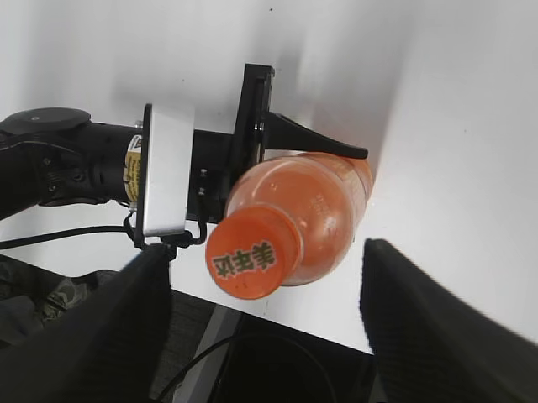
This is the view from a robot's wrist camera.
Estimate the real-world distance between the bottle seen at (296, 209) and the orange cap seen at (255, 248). Approximately 3.1 cm.
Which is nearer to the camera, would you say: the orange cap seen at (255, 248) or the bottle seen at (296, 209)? The orange cap.
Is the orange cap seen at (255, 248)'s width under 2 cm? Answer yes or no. No.
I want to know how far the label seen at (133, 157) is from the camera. Approximately 28.1 cm.
